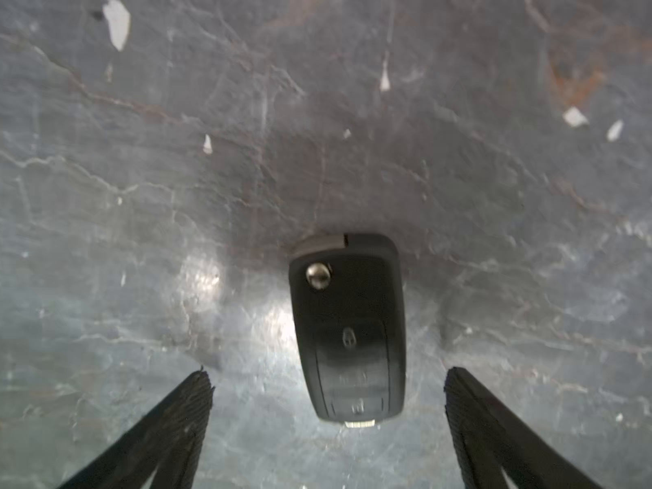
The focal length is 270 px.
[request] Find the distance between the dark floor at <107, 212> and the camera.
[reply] 8.5 cm
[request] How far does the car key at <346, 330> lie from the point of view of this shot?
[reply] 8.0 cm
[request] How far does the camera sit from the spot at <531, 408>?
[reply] 11.4 cm
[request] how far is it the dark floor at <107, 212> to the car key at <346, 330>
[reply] 8.1 cm
